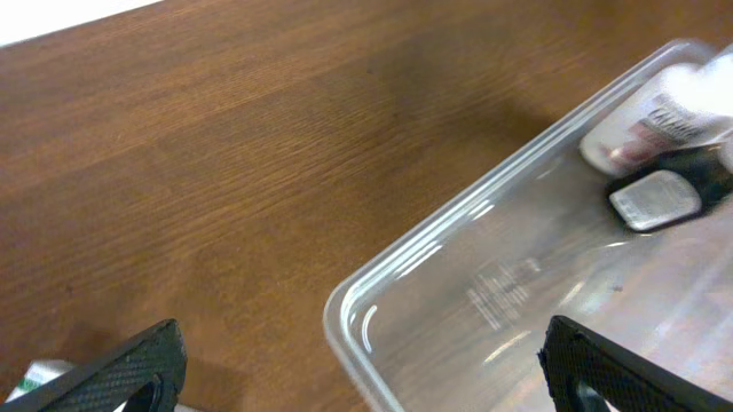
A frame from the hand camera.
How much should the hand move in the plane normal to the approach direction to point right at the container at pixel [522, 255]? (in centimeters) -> 12.4 right and 9.2 down
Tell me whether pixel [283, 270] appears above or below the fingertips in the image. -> above
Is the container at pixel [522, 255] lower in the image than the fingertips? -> no
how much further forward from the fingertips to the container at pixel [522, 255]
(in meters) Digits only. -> 0.177
